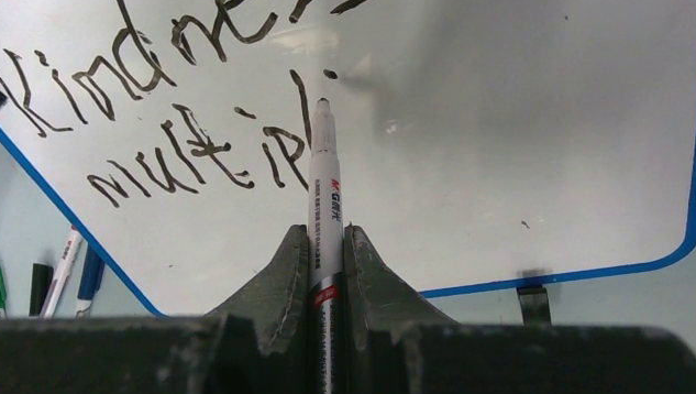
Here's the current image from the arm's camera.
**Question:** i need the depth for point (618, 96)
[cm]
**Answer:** around 17.3 cm

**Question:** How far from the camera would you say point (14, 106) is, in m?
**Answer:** around 0.203 m

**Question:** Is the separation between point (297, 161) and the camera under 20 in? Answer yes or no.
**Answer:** yes

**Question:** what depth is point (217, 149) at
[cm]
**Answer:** around 20.7 cm

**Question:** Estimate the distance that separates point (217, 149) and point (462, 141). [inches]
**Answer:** around 4.1 in

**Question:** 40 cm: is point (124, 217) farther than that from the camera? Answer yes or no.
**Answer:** no

